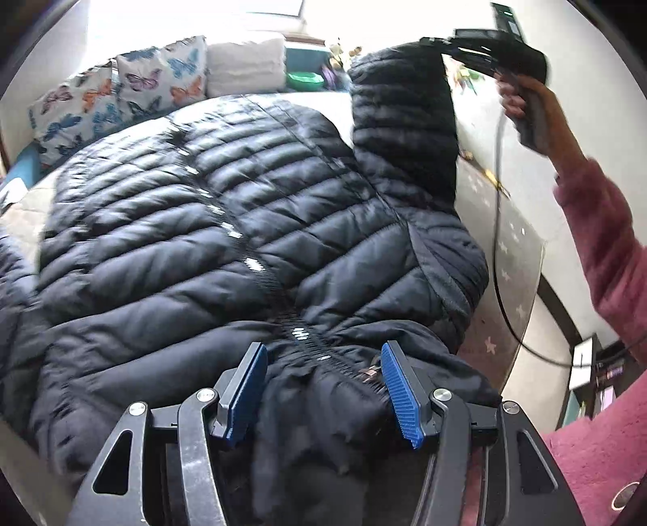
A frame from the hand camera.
How far does the spot at pixel 154,174 lie from the point of view of this shot (millimeters)? Format: JSON Answer: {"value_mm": 243}
How much extra depth does the spot at pixel 303,345 have over the spot at pixel 402,401 (millimeters)? Format: JSON Answer: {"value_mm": 106}
Work out whether the spot at pixel 335,209 or the spot at pixel 122,301 is the more distant one. Format: JSON Answer: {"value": "spot at pixel 335,209"}
